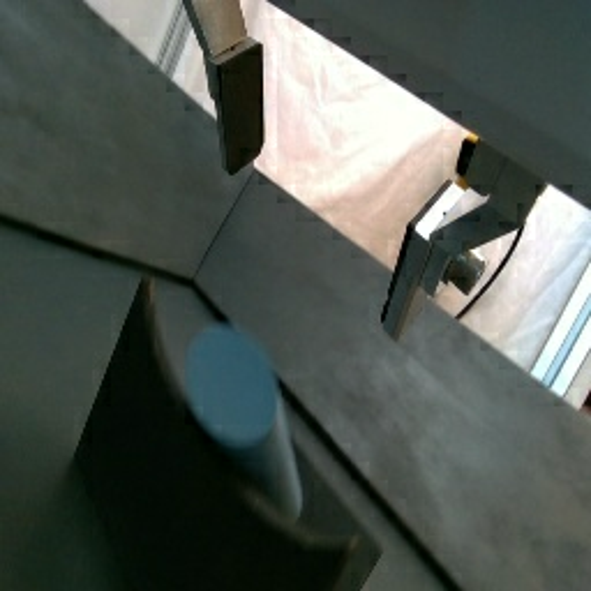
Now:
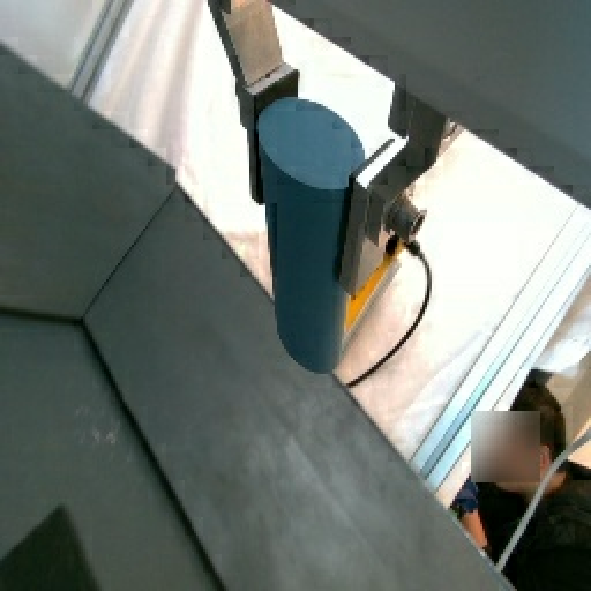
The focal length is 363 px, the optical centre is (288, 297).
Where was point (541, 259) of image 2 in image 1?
out of view
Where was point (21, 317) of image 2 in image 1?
[148, 273]
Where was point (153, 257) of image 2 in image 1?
[247, 225]
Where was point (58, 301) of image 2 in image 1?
[175, 260]
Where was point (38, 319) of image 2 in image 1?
[159, 277]
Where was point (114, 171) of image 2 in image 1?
[208, 150]
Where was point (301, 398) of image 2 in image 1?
[411, 324]
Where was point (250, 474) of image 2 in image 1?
[377, 390]
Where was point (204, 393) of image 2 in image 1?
[318, 328]
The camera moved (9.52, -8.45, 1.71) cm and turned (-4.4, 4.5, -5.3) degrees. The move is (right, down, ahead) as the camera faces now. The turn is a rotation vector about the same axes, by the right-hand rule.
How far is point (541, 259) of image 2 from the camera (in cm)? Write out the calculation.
Same point in image 1: out of view, so can't triangulate
Depth by eye ≈ 45.5 cm
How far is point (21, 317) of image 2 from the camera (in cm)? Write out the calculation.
Same point in image 1: (148, 273)
Lens distortion: small
Corrected for the turn = (148, 273) rotated by (4.4, -4.5, 5.3) degrees = (117, 229)
Parallax in x = 117 − 21 = 96 px
Pixels from centre = 117 − 288 = -171 px
Depth = (focal length × move right − pixels from centre × move ahead) ÷ parallax = (363 × 9.52 − (-171) × 1.71) ÷ 96 = (3455.76 − (-292.41)) ÷ 96 = 3748.17 ÷ 96 = 39.0 cm
